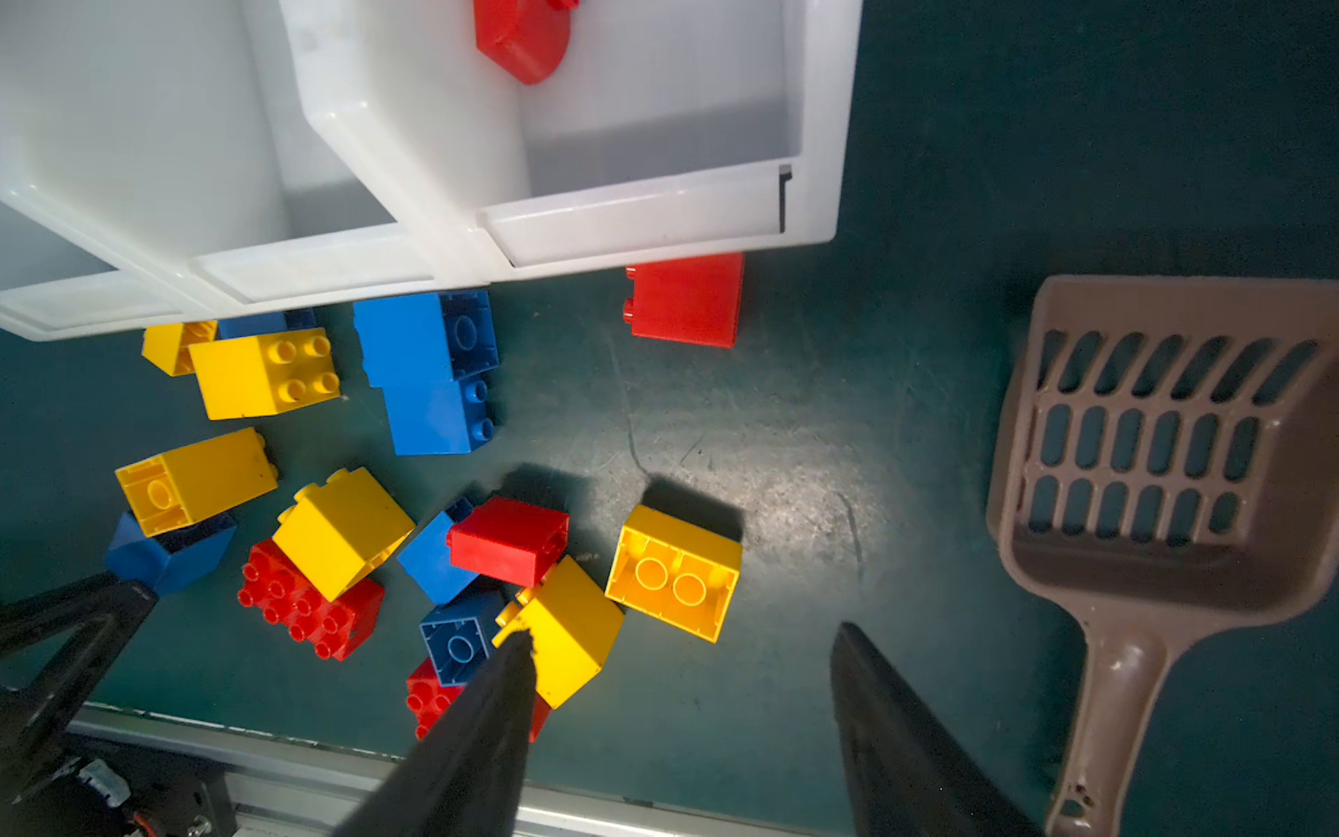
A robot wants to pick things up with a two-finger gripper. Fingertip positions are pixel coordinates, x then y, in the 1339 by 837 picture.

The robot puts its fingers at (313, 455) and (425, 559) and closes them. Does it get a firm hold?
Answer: Yes

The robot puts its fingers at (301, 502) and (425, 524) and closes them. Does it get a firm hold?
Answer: Yes

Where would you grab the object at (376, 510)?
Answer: [[315, 480], [398, 570]]

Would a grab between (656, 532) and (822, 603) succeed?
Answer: No

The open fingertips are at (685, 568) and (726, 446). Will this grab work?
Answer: No

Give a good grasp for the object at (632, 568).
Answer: [[679, 651], [680, 455]]

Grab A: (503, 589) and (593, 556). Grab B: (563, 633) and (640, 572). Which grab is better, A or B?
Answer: A

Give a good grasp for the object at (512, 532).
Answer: [[511, 591], [585, 557]]

